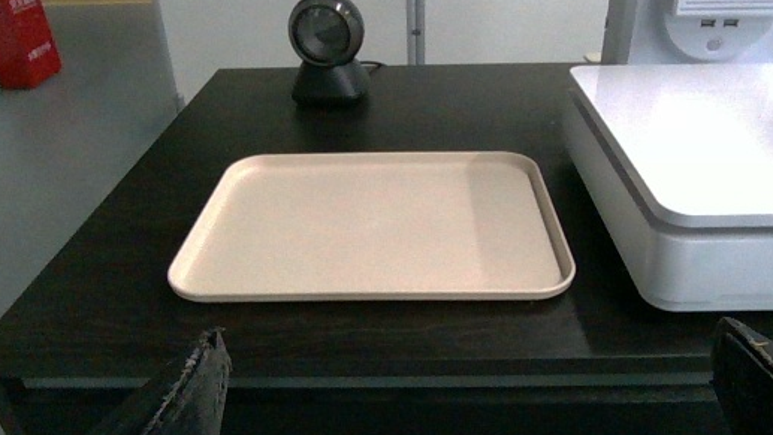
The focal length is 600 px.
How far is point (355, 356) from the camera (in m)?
0.390
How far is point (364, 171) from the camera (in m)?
0.596
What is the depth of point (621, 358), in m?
0.380
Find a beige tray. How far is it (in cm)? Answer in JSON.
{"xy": [420, 224], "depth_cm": 50.9}
